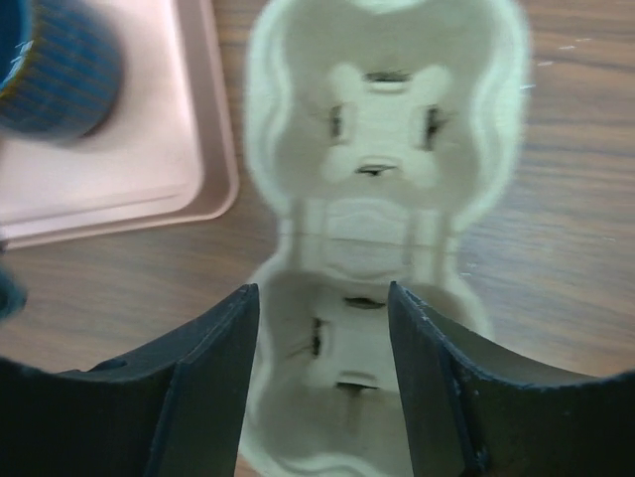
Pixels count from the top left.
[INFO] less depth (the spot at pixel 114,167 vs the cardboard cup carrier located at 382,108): The cardboard cup carrier located at 382,108
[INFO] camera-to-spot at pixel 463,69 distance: 18 cm
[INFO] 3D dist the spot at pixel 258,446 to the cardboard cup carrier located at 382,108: 16 cm
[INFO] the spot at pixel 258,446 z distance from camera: 16 cm
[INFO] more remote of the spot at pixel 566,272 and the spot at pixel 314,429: The spot at pixel 566,272
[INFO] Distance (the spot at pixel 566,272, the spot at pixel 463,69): 12 cm
